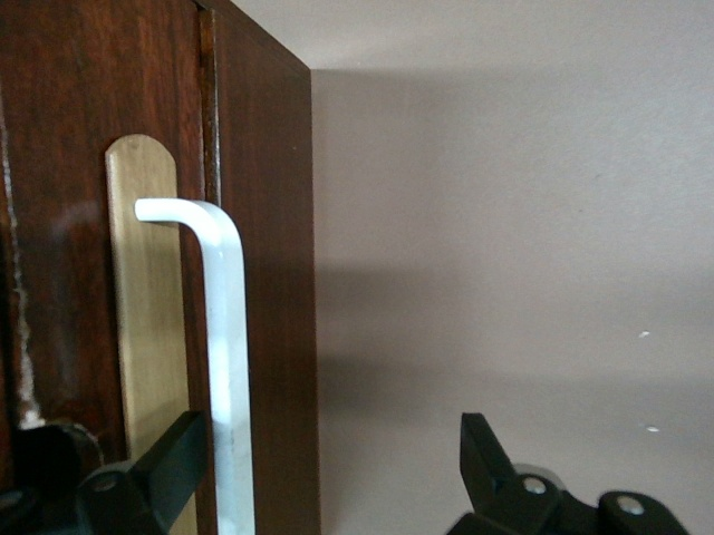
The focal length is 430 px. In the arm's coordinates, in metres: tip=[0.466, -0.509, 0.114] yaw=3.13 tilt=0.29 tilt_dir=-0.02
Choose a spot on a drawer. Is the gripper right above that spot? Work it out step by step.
Drawer: at (67, 167)
Where the gripper would land: (398, 351)
Offset right in the image ≈ -0.054 m
Offset up in the image ≈ 0.096 m
Image right, in the arm's axes = (cos(yaw), sin(yaw)) = (cos(3.13), sin(3.13)) = (-1.000, 0.012)
Image up, in the arm's axes = (-sin(yaw), cos(yaw)) = (-0.012, -1.000)
Move = offset right × image right + offset up × image up = -0.054 × (-1.000, 0.012) + 0.096 × (-0.012, -1.000) = (0.053, -0.097) m
New position = tip + move = (0.466, -0.509) + (0.053, -0.097) = (0.519, -0.606) m
Distance to move = √(0.053² + (-0.097)²) = 0.111 m
Lined up (within 0.02 m)? 0.111 ≥ 0.02, so no
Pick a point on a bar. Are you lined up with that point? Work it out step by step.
Bar: at (229, 367)
Where the gripper would land: (398, 351)
Offset right in the image ≈ -0.021 m
Offset up in the image ≈ 0.035 m (measured parallel to the ground, though from here the point appears below the landing spot)
Image right, in the arm's axes = (cos(yaw), sin(yaw)) = (cos(3.13), sin(3.13)) = (-1.000, 0.012)
Image up, in the arm's axes = (-sin(yaw), cos(yaw)) = (-0.012, -1.000)
Move = offset right × image right + offset up × image up = -0.021 × (-1.000, 0.012) + 0.035 × (-0.012, -1.000) = (0.021, -0.035) m
New position = tip + move = (0.466, -0.509) + (0.021, -0.035) = (0.487, -0.544) m
Distance to move = √(0.021² + (-0.035)²) = 0.041 m
Lined up (within 0.02 m)? 0.041 ≥ 0.02, so no
